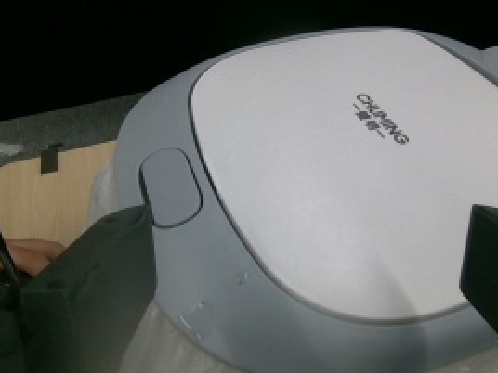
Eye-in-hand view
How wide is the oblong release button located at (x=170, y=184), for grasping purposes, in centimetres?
approximately 2.2 centimetres
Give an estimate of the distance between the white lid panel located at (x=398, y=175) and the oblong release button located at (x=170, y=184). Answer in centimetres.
approximately 9.0 centimetres
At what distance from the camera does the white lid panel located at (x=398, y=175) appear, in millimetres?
approximately 159 millimetres
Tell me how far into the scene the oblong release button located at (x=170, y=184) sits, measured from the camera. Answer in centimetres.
approximately 15.9 centimetres
